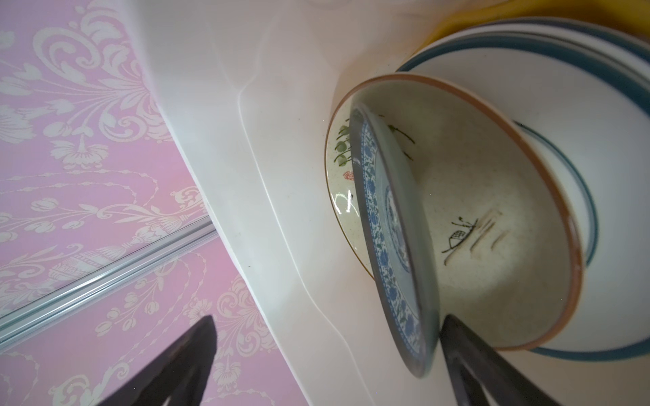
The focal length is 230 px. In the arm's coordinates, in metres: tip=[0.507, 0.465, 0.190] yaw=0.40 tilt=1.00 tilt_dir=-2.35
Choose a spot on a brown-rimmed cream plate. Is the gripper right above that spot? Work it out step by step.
Brown-rimmed cream plate: at (493, 228)
Going straight down, the gripper lands at: (466, 212)
Offset right in the image ≈ 0.015 m
Offset up in the image ≈ 0.002 m
Image right, in the arm's axes = (cos(yaw), sin(yaw)) = (cos(0.40), sin(0.40)) = (0.921, 0.389)
Image up, in the arm's axes = (-sin(yaw), cos(yaw)) = (-0.389, 0.921)
Move = offset right * image right + offset up * image up = 0.015 * (0.921, 0.389) + 0.002 * (-0.389, 0.921) = (0.013, 0.008) m
Target = tip + move = (0.507, 0.465) + (0.013, 0.008) = (0.520, 0.473) m
Length of the move = sqrt(0.013^2 + 0.008^2) = 0.015 m
Lined up (within 0.02 m)? 0.015 < 0.02, so yes
